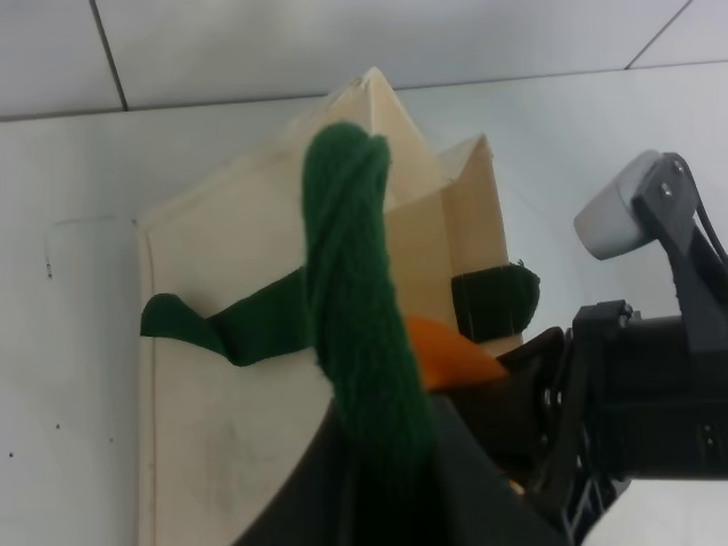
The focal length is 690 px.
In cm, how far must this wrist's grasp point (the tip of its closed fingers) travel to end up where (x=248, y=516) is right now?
32.3

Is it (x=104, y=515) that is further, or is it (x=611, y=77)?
(x=611, y=77)

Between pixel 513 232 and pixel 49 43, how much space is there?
32.7 cm

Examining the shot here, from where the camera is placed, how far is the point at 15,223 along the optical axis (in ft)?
1.48

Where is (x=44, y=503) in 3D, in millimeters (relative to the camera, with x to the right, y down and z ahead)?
(-195, 135, 417)

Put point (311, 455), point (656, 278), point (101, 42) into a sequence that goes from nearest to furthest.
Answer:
point (311, 455) → point (101, 42) → point (656, 278)

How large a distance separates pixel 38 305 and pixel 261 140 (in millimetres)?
182

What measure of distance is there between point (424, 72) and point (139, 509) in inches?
13.82

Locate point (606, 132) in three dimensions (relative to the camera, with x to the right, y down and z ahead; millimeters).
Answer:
(186, -114, 545)

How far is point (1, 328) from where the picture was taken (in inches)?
17.11

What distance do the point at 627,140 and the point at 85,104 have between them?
40.0cm

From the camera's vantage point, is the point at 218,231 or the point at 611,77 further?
the point at 611,77

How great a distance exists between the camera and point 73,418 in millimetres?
430

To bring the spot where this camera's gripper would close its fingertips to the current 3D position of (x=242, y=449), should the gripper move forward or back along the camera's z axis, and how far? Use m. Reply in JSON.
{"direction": "forward", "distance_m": 0.299}

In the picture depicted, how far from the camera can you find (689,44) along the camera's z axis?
0.54m

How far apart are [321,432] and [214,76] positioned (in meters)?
0.40

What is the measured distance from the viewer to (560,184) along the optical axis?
1.732ft

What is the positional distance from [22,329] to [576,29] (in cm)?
41.9

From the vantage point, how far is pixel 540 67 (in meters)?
0.53

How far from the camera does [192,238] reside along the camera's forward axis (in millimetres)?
452

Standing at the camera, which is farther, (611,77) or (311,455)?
(611,77)

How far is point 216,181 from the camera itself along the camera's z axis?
458 millimetres

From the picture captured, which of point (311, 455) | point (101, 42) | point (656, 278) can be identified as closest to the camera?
point (311, 455)

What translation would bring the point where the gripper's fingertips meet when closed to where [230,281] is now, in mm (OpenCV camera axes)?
(-92, -28, 311)

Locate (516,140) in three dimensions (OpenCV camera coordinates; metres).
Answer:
(0.112, -0.105, 0.529)

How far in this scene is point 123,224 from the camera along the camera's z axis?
1.514 feet

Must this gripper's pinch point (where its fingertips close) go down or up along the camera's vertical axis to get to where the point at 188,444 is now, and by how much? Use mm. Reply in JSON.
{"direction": "down", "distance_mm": 74}
